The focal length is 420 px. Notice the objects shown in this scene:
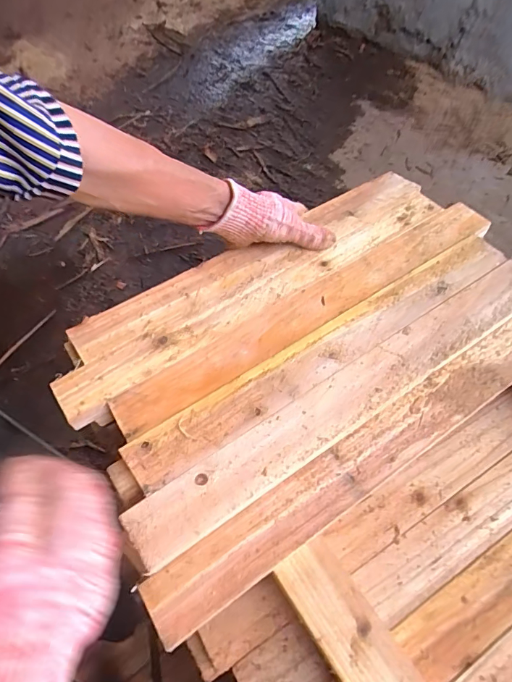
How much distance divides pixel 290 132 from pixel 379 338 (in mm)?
2323

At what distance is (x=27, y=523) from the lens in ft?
0.806

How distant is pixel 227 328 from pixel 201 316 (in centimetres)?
3.3

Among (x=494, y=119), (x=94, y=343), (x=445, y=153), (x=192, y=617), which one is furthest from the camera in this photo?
(x=494, y=119)

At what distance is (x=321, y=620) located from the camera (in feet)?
1.081

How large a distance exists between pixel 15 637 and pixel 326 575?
0.232 metres

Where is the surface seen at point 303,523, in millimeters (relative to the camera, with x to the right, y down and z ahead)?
(41, 156, 353)

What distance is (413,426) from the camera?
0.399 m

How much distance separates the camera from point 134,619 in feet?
3.064

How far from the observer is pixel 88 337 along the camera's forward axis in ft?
1.453

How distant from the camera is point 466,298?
0.453 meters

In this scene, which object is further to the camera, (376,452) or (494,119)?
(494,119)

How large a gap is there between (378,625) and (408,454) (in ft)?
0.464

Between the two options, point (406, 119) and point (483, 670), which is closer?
point (483, 670)

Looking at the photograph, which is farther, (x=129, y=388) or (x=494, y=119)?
(x=494, y=119)

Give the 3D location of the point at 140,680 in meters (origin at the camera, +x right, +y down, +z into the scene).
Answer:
(-0.267, 0.786, 0.948)

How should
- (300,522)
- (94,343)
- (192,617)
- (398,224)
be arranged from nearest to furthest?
(192,617), (300,522), (94,343), (398,224)

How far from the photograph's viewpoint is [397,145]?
2.109 metres

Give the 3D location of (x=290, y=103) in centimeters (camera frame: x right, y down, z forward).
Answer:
(21.2, -144.7, 259.0)

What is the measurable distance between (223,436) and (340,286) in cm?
21.6

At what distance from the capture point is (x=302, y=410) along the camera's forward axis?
0.389 meters

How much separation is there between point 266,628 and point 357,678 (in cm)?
8.7

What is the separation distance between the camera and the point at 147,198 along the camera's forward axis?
39.0 cm
